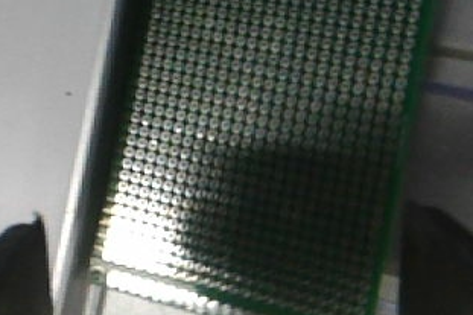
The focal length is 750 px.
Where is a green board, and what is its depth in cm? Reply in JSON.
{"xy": [253, 192], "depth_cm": 15.8}
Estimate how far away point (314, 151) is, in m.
0.155
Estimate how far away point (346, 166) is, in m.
0.153
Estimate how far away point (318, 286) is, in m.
0.154
